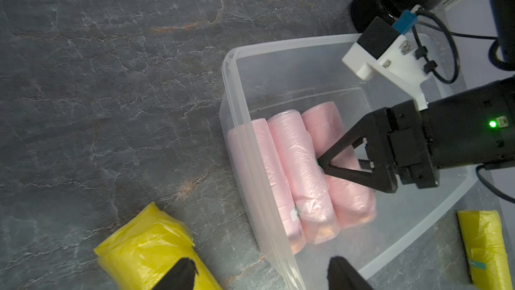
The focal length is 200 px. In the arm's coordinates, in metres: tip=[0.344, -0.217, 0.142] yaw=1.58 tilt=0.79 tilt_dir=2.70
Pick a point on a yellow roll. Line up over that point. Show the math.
Yellow roll: pixel (156, 256)
Going straight down, the gripper lands at: (208, 234)
Gap right in the image ~ -0.046 m
Gap up in the image ~ -0.008 m
Image right, in the arm's axes = (cos(yaw), sin(yaw)) = (cos(1.58), sin(1.58)) = (-0.009, 1.000)
Image up, in the arm's axes = (-sin(yaw), cos(yaw)) = (-1.000, -0.009)
Move = gap right * image right + gap up * image up = -0.046 * (-0.009, 1.000) + (-0.008) * (-1.000, -0.009) = (0.008, -0.046) m
Goal = tip + move = (0.344, -0.217) + (0.008, -0.046) = (0.352, -0.263) m
Distance to move = sqrt(0.008**2 + (-0.046)**2) = 0.047 m
Already lined up (within 0.02 m)? 0.047 >= 0.02, so no
